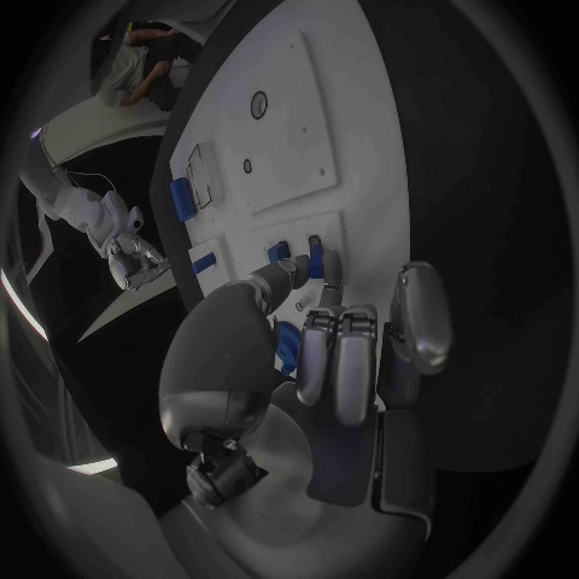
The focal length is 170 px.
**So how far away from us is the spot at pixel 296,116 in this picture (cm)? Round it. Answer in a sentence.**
The distance between the lens and the spot at pixel 296,116 is 10 cm.

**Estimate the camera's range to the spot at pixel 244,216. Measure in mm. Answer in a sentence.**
From where the picture was taken, the spot at pixel 244,216 is about 187 mm away.

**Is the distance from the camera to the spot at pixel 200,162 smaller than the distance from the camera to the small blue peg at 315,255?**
no

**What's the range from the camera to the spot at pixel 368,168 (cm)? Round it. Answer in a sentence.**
The z-distance from the camera to the spot at pixel 368,168 is 10 cm.

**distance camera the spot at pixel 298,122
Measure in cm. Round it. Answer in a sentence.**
The spot at pixel 298,122 has a depth from the camera of 10 cm.

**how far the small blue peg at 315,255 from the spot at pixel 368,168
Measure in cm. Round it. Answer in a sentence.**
Measured in 3D, the distance from the small blue peg at 315,255 to the spot at pixel 368,168 is 7 cm.

